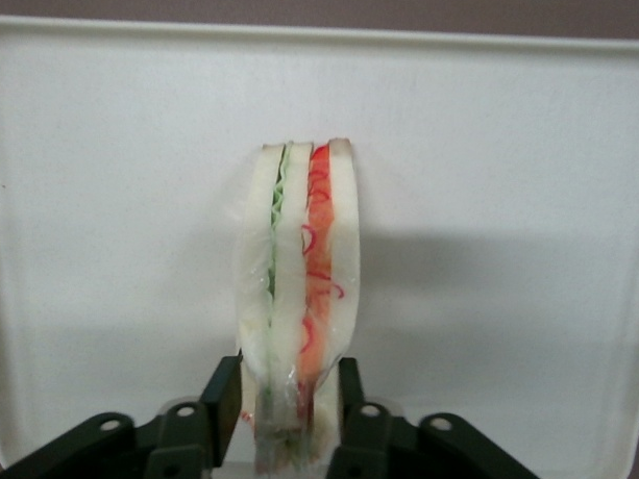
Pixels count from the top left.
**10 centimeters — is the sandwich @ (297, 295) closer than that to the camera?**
No.

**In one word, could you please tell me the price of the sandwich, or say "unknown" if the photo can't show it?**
Unknown

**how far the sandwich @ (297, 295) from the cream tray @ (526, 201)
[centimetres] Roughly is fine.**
14 centimeters.

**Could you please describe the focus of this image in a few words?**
Slightly soft and blurry.

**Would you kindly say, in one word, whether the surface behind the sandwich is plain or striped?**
Plain

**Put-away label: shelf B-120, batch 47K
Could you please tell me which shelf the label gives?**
Shelf B-120

